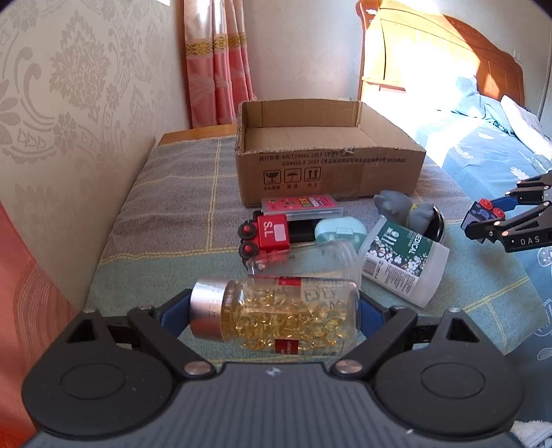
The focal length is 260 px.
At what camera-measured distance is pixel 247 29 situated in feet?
3.567

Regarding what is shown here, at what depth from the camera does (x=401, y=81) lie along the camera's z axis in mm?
1193

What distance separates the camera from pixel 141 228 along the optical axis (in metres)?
0.298

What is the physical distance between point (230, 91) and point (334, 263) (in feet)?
3.023

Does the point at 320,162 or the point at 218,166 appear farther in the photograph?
the point at 218,166

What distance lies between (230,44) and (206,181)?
2.800 feet

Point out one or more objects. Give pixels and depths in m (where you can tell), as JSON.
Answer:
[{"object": "mint case", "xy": [340, 231], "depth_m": 0.266}, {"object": "pink flat case", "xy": [298, 205], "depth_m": 0.288}, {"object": "clear jar", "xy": [304, 262]}, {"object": "red toy truck", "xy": [266, 234], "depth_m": 0.249}]

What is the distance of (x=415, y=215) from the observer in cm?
26.3

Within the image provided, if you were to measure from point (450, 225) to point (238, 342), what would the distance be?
0.327 m

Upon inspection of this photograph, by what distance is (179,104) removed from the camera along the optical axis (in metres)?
0.750

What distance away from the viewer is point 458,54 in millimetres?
1073

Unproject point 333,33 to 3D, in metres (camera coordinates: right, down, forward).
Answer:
(0.359, -1.172, 1.153)

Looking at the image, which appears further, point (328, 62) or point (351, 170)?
point (328, 62)

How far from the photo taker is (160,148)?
463 millimetres

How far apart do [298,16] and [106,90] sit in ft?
4.394

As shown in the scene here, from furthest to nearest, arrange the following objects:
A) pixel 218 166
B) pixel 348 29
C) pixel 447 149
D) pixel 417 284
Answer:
pixel 348 29 → pixel 447 149 → pixel 218 166 → pixel 417 284

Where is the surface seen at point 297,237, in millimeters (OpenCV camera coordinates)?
(27, 6, 282)

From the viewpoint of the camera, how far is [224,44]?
72.2 centimetres
